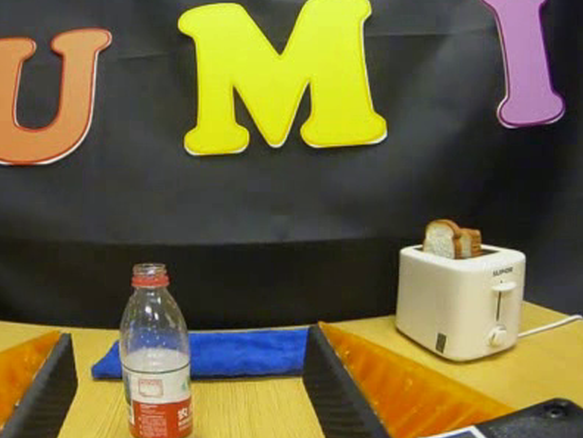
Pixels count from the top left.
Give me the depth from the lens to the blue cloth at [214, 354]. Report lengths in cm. 59.0 centimetres.
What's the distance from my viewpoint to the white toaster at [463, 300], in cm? 53.8 centimetres.
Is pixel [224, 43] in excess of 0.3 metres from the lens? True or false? True.
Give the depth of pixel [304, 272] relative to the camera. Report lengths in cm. 73.3 centimetres.
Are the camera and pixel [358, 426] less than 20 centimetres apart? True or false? True.
